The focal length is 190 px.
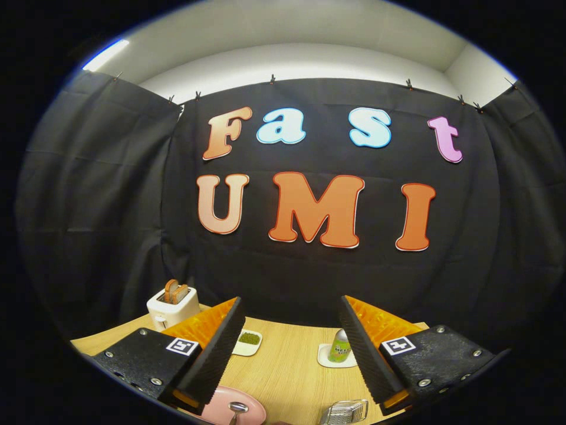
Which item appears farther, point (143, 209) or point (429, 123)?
point (143, 209)

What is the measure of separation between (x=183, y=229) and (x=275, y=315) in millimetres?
688

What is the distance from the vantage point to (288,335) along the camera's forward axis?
54.7 centimetres

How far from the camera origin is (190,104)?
100.8 cm

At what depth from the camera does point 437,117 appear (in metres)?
0.587

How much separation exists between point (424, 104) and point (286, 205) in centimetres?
91.4

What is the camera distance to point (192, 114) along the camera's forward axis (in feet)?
3.235

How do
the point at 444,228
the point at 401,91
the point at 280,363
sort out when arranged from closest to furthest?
the point at 280,363 → the point at 444,228 → the point at 401,91

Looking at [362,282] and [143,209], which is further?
[143,209]

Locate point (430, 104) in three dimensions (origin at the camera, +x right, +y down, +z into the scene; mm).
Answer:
(719, -637, 594)

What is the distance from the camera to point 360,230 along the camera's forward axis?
68.1 centimetres

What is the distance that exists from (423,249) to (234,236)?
2.637 feet

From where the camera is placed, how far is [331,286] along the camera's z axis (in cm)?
69.9

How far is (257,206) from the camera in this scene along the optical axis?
807 millimetres

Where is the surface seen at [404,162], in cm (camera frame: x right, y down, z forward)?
(48.2, -23.6, 64.1)

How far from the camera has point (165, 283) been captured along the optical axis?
918mm

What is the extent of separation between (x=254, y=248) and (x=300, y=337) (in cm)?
45.1
